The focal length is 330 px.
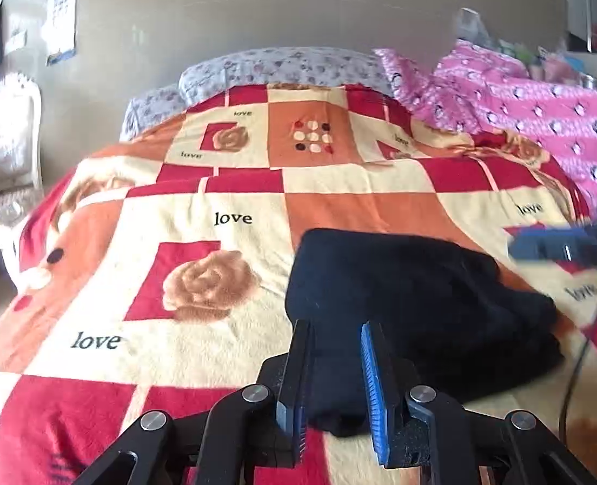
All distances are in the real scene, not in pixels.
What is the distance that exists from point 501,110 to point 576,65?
684mm

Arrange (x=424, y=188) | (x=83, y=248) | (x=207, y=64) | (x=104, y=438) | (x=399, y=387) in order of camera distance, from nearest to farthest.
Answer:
(x=399, y=387) → (x=104, y=438) → (x=83, y=248) → (x=424, y=188) → (x=207, y=64)

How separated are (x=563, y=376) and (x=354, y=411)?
0.181 m

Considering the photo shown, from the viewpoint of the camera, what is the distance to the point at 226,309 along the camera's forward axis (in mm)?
300

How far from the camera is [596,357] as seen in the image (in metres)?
0.192

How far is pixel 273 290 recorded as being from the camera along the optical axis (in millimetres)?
330

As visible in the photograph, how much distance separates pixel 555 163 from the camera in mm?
746

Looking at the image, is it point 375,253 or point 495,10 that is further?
point 495,10

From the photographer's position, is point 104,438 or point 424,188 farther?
point 424,188

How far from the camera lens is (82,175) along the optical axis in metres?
0.679

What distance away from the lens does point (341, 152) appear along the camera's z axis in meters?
0.884

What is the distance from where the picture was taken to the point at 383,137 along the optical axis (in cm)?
100.0

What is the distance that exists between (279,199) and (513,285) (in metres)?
0.337

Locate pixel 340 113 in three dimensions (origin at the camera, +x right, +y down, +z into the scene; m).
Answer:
(0.125, -0.409, 0.989)

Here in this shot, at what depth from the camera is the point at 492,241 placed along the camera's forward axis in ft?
1.323

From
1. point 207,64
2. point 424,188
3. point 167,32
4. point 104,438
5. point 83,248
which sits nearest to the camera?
point 104,438

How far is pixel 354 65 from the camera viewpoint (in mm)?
1116

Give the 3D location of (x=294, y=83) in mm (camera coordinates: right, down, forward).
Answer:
(-24, -564, 1088)

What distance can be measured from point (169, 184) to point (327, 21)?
49.69 inches

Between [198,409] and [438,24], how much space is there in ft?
6.101

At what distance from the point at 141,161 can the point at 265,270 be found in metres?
0.547

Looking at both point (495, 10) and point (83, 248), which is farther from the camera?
point (495, 10)

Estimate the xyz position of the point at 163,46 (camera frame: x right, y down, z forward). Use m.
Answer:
(-0.647, -0.896, 1.246)
